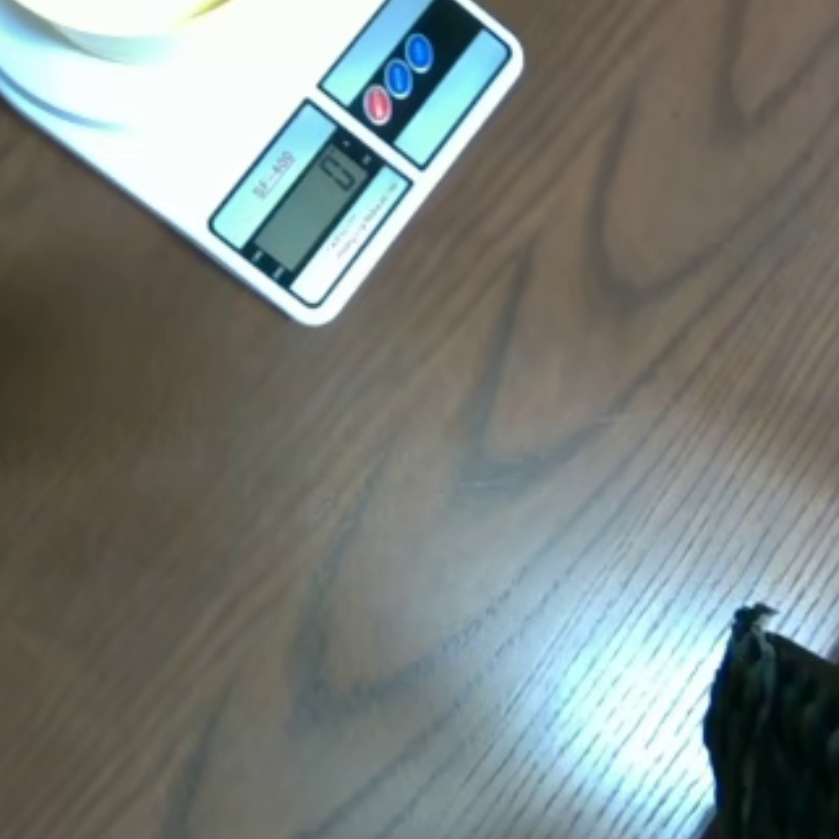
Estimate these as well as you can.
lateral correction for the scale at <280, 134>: Left
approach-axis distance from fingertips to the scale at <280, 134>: 0.277 metres
